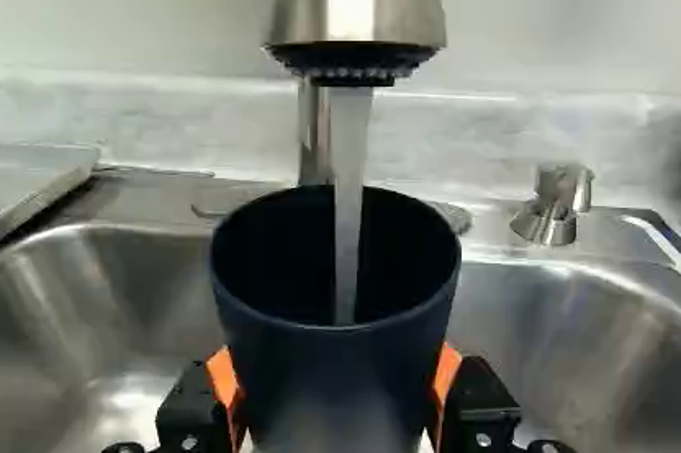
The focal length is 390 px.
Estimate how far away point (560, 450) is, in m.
0.121
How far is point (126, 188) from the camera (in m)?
0.406
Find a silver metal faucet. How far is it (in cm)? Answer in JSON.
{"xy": [544, 223], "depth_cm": 33.0}
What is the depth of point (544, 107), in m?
0.365
